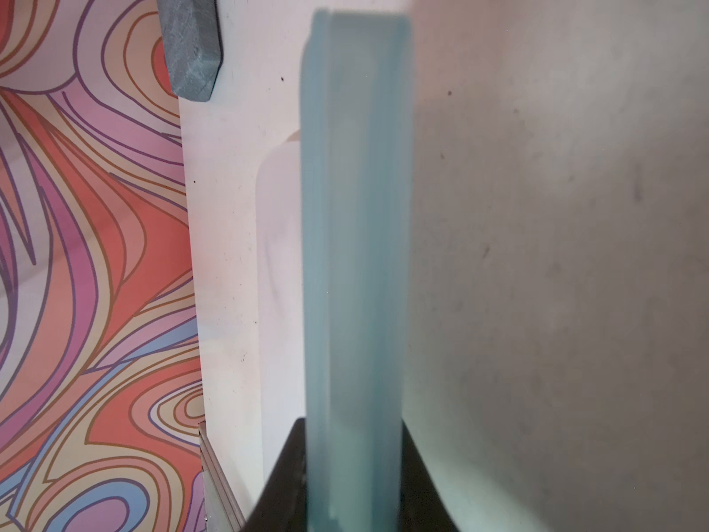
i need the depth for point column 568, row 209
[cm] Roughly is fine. I'd estimate 7 centimeters.
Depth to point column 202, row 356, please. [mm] That's 437 millimeters.
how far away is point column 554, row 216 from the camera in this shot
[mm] I'd say 74 millimeters.
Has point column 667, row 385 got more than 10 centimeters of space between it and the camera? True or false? False
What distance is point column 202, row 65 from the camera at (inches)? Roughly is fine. That's 10 inches.
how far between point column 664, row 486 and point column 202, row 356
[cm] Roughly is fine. Looks like 48 centimeters.
